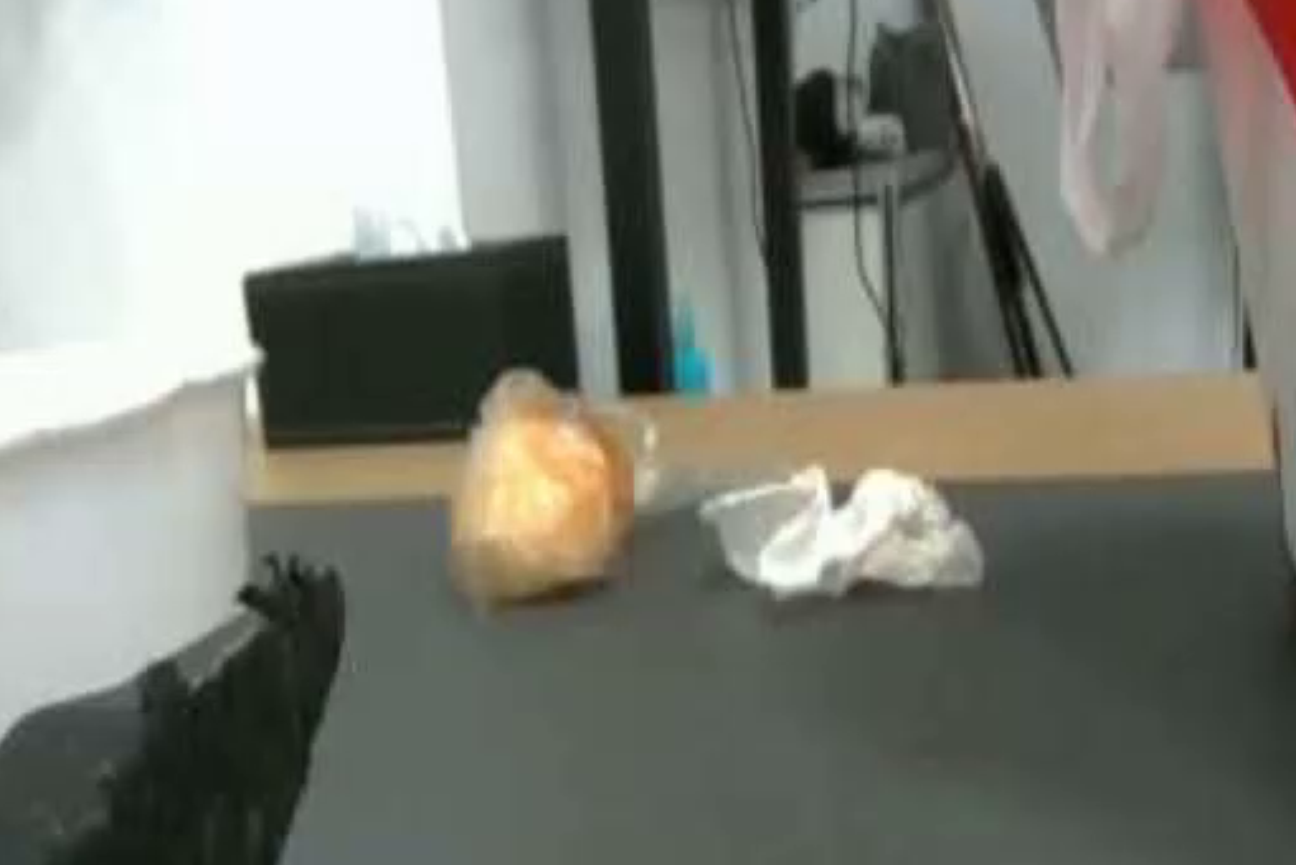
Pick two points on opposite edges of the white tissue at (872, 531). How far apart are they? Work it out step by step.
Actual size ~ 10.8 cm
Endpoints: (716, 531), (972, 531)
Size in the image = 972 - 716 = 256 px
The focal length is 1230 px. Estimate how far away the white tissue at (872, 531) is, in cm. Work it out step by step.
Distance from the camera = focal length * actual size / size in the image = 1230 * 10.8 / 256 = 51.9 cm
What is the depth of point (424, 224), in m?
0.945
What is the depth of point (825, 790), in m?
0.357
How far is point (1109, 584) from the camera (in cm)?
47.7
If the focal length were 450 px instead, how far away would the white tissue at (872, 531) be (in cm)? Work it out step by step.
Distance from the camera = focal length * actual size / size in the image = 450 * 10.8 / 256 = 19.0 cm
